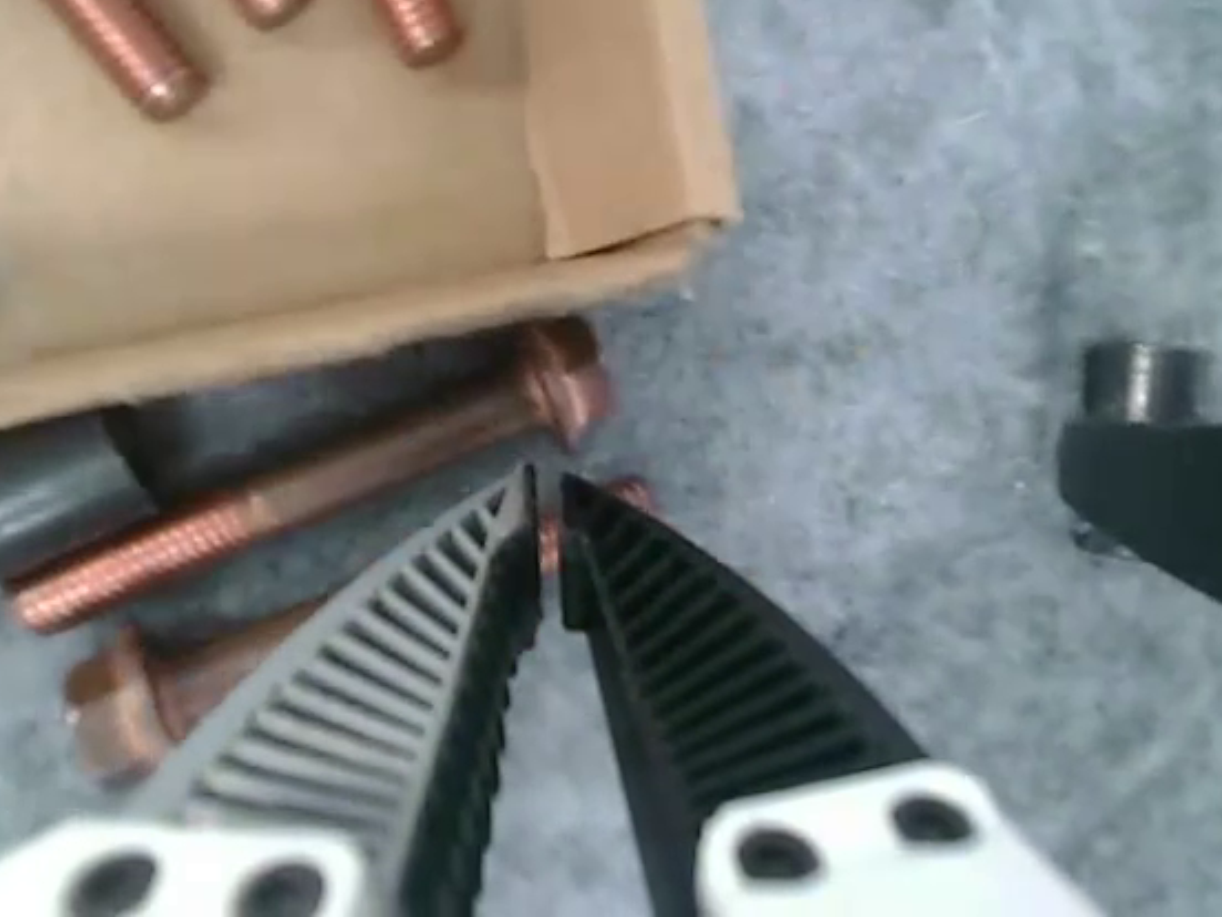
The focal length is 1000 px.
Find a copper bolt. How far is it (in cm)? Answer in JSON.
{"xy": [554, 386], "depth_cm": 12.8}
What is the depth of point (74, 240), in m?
0.121
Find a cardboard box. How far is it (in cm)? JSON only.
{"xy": [348, 202], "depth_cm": 13.1}
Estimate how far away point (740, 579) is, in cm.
10.7
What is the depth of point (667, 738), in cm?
9.0
